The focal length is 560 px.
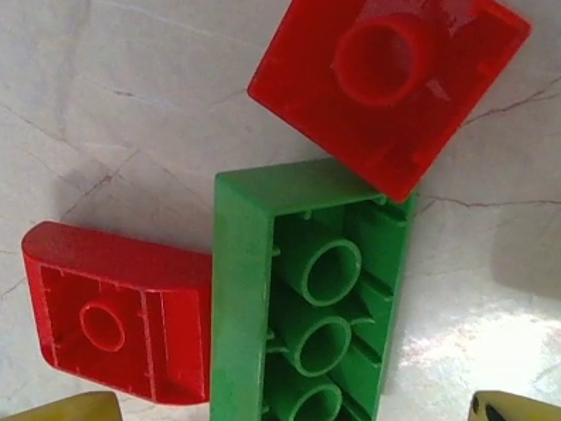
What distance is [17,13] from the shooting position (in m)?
0.138

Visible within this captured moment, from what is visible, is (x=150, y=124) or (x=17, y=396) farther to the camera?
(x=17, y=396)

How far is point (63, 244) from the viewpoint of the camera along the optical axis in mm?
139

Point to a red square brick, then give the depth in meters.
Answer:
(388, 53), 0.085 meters

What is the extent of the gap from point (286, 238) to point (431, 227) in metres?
0.032

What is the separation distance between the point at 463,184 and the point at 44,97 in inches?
4.17

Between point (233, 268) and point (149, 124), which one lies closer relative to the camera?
point (233, 268)

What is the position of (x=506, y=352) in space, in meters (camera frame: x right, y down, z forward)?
(0.047, 0.029, 0.115)

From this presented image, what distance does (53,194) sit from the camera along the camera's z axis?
15.4cm

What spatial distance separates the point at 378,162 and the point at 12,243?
5.00 inches

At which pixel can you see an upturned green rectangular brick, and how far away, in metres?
(306, 322), 0.103 metres

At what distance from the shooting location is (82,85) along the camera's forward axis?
137 millimetres

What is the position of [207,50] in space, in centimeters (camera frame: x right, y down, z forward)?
(-1.6, -3.4, 12.0)

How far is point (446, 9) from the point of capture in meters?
0.079

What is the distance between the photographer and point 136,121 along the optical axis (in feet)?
0.439

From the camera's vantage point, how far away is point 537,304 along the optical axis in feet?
0.355

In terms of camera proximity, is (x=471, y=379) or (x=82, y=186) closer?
(x=471, y=379)

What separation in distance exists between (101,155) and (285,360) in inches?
2.80

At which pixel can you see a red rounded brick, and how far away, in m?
(115,315), 0.128 m

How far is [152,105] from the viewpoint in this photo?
0.130 meters
